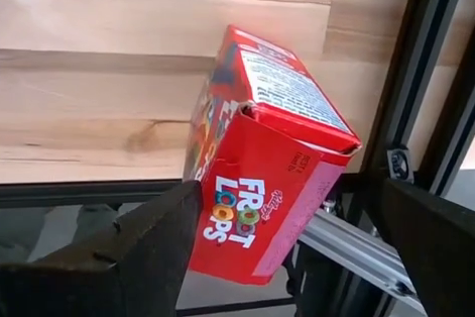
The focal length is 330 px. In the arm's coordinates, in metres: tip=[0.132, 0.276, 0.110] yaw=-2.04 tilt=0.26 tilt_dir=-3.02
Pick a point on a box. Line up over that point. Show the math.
Box: pixel (273, 143)
Spot straight below the gripper: (292, 191)
Error right in the image ≈ -0.007 m
Error up in the image ≈ 0.019 m
Image right, in the arm's axes = (cos(yaw), sin(yaw)) = (cos(-2.04), sin(-2.04)) = (-0.452, -0.892)
Image up, in the arm's axes = (-sin(yaw), cos(yaw)) = (0.892, -0.452)
Move = error right · image right + error up · image up = -0.007 · (-0.452, -0.892) + 0.019 · (0.892, -0.452) = (0.020, -0.002) m
New position = tip + move = (0.132, 0.276) + (0.020, -0.002) = (0.152, 0.274) m
Distance to move = √(0.020² + (-0.002)²) = 0.02010 m
Lined up to begin with (within 0.02 m)? 0.02010 ≥ 0.02, so no
